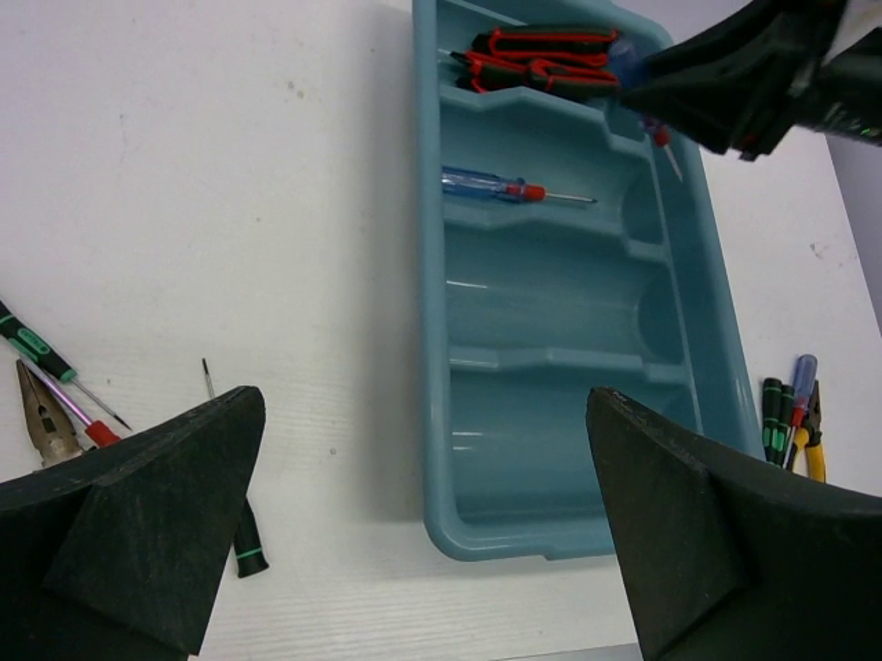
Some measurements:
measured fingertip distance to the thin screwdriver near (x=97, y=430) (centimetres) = 27.1
